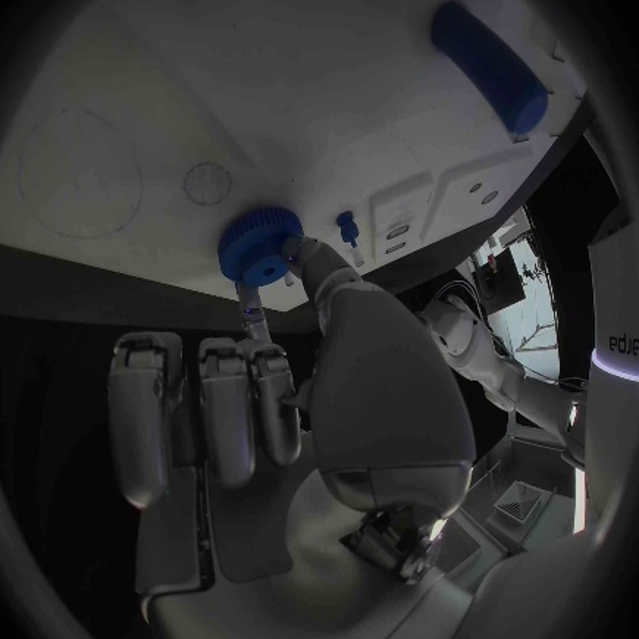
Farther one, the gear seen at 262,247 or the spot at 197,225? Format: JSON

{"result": "gear seen at 262,247"}

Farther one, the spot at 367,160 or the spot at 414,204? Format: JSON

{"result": "spot at 414,204"}

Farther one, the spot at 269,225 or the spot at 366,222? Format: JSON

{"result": "spot at 366,222"}

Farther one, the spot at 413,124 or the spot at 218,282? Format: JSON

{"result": "spot at 218,282"}

